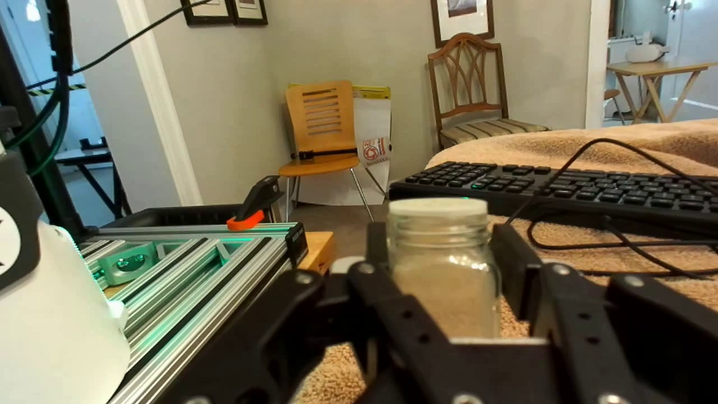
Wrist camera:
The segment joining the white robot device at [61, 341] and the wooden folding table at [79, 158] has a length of 206 centimeters.
